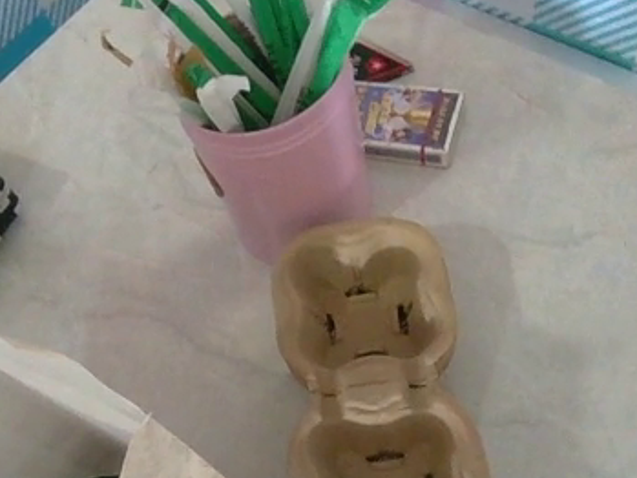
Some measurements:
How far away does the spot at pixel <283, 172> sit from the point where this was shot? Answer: Its depth is about 438mm.
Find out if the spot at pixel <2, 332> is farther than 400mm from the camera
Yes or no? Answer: Yes
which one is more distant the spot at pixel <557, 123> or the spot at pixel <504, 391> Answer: The spot at pixel <557, 123> is the farther one.
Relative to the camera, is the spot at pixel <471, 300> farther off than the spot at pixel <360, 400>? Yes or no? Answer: Yes
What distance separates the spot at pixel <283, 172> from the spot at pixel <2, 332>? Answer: 280mm or so.
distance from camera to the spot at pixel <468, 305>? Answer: Maybe 501mm.
